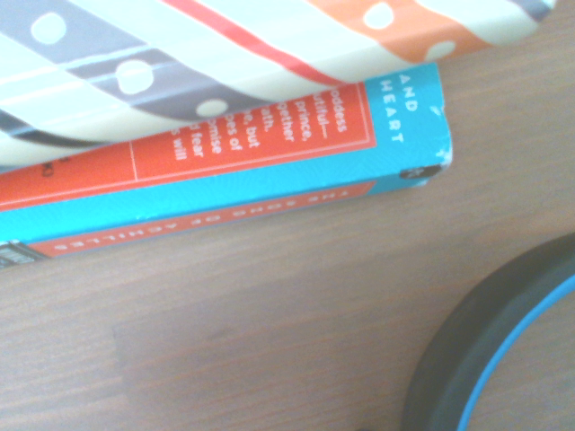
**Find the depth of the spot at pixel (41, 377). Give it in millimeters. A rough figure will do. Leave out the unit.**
152

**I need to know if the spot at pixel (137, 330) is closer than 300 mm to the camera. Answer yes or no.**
Yes.

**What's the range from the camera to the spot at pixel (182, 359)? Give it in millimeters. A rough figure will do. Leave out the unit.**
155

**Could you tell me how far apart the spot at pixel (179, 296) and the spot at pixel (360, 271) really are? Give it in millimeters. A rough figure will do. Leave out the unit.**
54

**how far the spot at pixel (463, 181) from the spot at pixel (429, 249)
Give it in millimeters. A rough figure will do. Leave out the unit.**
24

